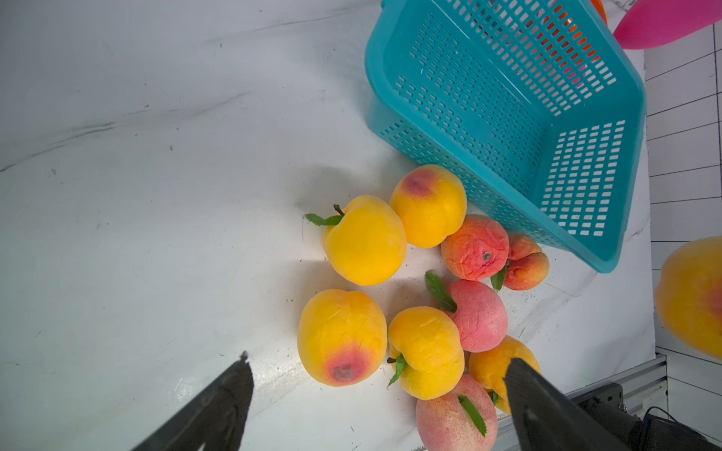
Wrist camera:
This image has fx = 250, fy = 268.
> Does the green leaf at <464, 401> lie on the left-hand or right-hand side of the gripper?
Right
> Relative to my fingertips, how far to the side is the teal basket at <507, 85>? Use inches. Round it.
Right 8 inches
> I'd like the distance from the camera to the teal basket. Use inches. Round it.
15 inches
> Please say if the yellow peach at <422, 331> is on the left or right of the tool.
Right
> Along the direction of approach, how far does the green leaf at <464, 401> lie ahead of the tips? Use inches. Round it.
3 inches
> The yellow peach at <422, 331> — depth? Use inches. Round it.
9 inches
> Teleop check: in the wrist view, should I jog up or down to line up with the green leaf at <464, 401>, and how far? Use inches. Round it.
Down 7 inches
